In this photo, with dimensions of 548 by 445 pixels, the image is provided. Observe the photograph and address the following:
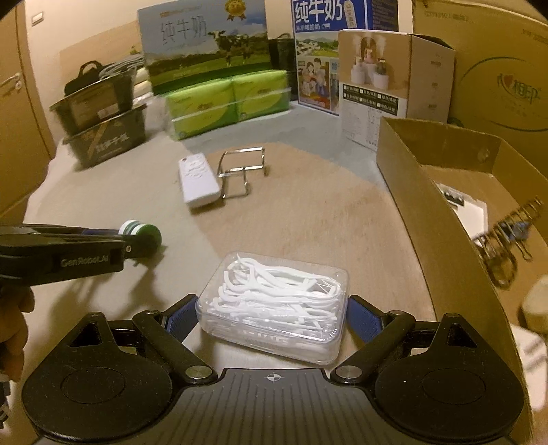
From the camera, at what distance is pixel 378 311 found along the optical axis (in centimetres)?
9.9

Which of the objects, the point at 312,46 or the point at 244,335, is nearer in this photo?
the point at 244,335

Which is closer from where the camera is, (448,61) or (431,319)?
(431,319)

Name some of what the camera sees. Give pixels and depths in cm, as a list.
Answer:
- product box (373, 86): 28.3 cm
- round tan mat (308, 212): 24.6 cm
- open cardboard box (408, 192): 20.5 cm

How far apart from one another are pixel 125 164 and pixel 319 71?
0.43m

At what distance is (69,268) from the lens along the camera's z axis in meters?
0.11

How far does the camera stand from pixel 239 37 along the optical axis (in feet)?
1.38

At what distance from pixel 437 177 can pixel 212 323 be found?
314mm

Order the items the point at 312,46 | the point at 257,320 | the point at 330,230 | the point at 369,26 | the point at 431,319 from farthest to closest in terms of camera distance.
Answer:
1. the point at 312,46
2. the point at 369,26
3. the point at 330,230
4. the point at 431,319
5. the point at 257,320

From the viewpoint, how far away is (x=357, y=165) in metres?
0.31

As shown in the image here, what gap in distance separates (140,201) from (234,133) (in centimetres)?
22.6

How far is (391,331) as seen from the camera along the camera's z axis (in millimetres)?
76

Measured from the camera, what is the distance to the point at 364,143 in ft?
1.16

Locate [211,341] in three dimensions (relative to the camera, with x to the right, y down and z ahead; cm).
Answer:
(-4.0, 6.9, 15.5)

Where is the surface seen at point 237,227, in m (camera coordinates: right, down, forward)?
(-0.033, -0.009, 0.240)

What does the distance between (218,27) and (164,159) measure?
1.007ft

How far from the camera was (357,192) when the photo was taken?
266 mm

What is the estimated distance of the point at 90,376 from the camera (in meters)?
0.04
